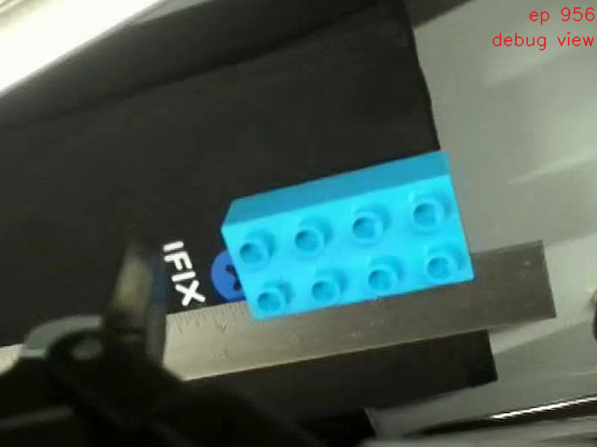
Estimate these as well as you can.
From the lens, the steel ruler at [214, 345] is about 25.9 centimetres away.
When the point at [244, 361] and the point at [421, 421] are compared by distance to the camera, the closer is the point at [244, 361].
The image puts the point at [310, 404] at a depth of 26.8 centimetres.
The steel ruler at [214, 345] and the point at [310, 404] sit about 3.9 centimetres from each other.
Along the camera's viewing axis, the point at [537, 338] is 29.3 centimetres out.
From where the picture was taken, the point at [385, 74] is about 22.7 centimetres away.
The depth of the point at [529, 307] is 24.4 centimetres.
